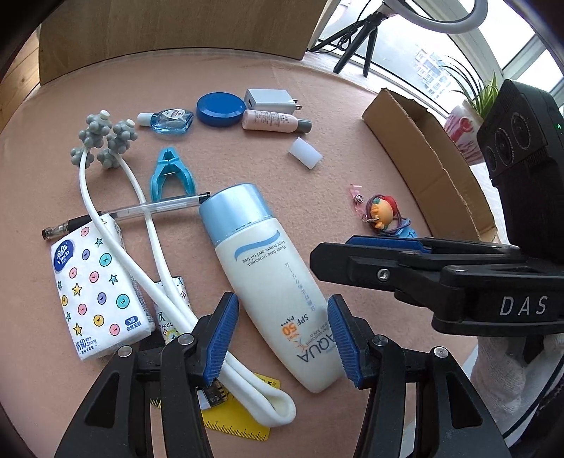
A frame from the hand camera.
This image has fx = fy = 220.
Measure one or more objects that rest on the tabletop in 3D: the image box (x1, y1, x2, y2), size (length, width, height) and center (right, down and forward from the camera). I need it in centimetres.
- blue plastic clip: [150, 147, 196, 201], [4.8, 3.1, 1.9], [-8.0, -4.3, 14.1] cm

